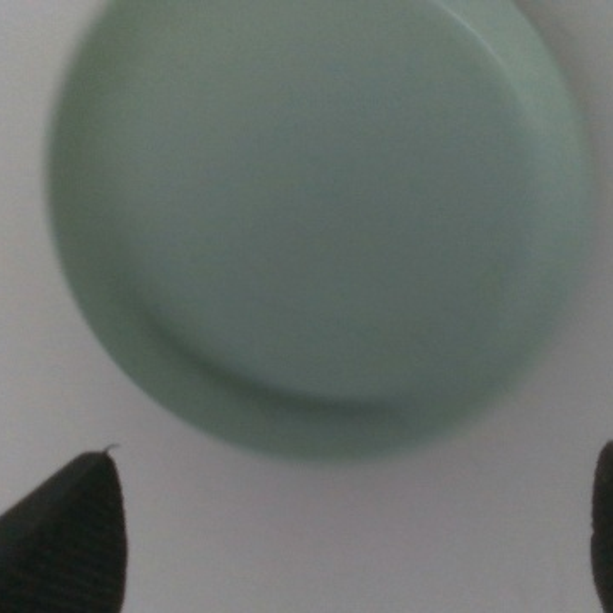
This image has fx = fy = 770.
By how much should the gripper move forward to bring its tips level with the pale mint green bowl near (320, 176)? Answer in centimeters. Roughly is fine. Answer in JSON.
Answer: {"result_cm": 18}
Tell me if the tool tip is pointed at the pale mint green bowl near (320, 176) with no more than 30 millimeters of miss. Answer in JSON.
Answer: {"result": true}
